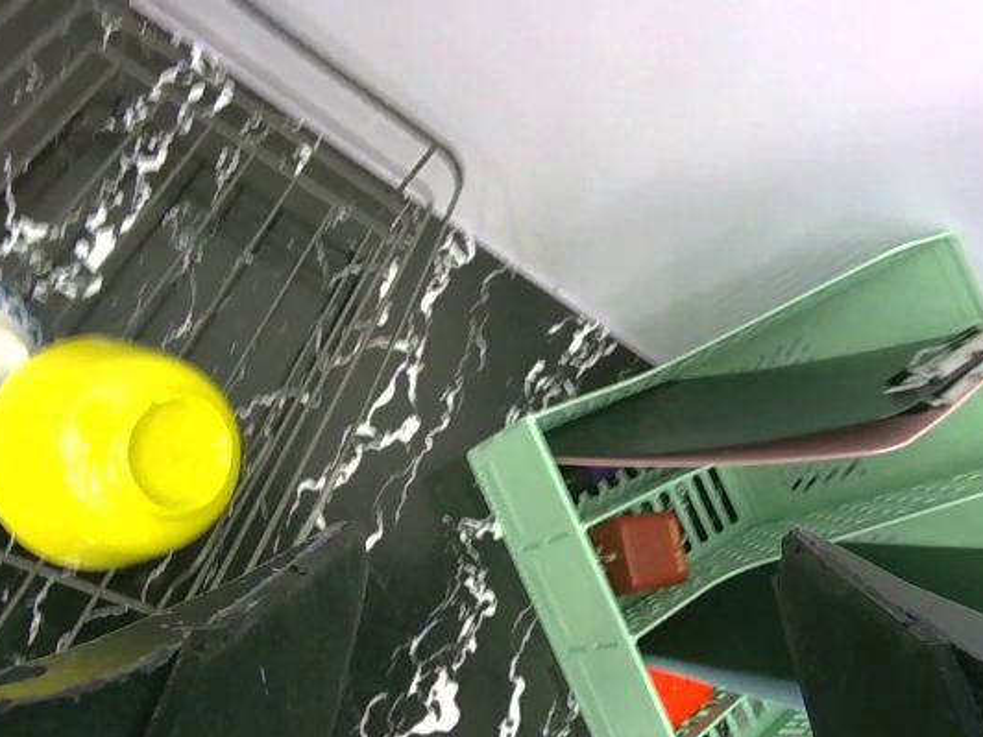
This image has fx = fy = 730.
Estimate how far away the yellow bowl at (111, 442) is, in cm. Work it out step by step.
Physical size: about 10.5 cm
Opposite edges: (81, 567), (136, 346)
Size in pixels = sqrt((136 - 81)^2 + (567 - 346)^2) = 228 px
Depth = focal length * physical size / size in pixels = 730 * 10.5 / 228 = 33.6 cm
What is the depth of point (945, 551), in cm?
51.8
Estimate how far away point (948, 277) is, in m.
0.501
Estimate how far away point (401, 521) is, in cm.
50.2
